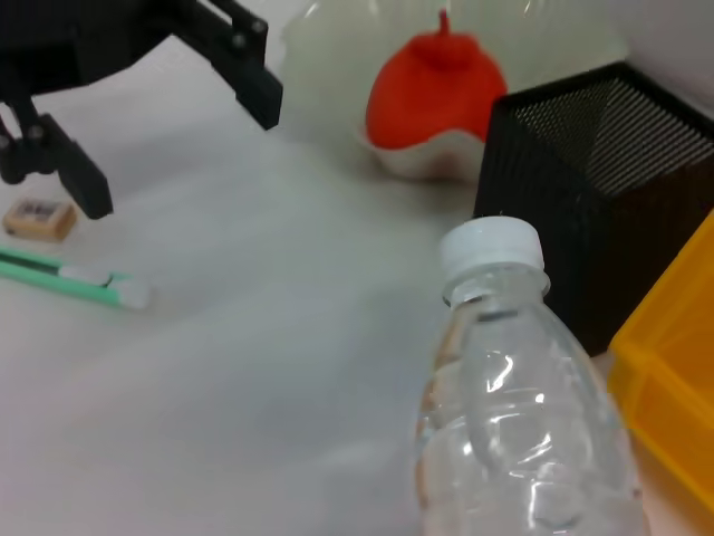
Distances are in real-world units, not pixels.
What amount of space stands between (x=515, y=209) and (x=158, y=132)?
26.9 cm

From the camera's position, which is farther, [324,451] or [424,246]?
[424,246]

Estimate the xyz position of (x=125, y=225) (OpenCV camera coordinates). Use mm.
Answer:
(-138, -25, 390)

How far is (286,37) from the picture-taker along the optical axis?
432 mm

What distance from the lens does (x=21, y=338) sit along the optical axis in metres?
0.332

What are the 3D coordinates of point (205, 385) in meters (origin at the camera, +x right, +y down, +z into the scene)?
(-0.073, 0.054, 0.313)

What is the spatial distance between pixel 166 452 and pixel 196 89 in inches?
11.55

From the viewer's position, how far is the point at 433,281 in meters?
0.360

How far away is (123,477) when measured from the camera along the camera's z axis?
28.1 cm

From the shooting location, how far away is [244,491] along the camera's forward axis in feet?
0.908

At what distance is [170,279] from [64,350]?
0.203 ft

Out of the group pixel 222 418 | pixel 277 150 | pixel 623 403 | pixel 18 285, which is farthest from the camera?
pixel 277 150

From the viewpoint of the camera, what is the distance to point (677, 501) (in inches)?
10.82

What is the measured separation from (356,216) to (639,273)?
166 millimetres

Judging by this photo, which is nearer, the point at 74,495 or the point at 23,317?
the point at 74,495

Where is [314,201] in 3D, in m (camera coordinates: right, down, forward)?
(-0.031, -0.041, 0.405)

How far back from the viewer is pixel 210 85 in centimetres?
49.8

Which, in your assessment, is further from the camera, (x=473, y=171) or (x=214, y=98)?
(x=214, y=98)

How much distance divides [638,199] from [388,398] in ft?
0.448

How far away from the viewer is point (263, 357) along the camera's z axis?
1.063ft

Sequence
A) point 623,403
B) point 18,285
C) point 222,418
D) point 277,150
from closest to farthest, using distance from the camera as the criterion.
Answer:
point 623,403, point 222,418, point 18,285, point 277,150

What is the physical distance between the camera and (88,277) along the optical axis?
0.346m

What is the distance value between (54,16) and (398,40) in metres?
0.280
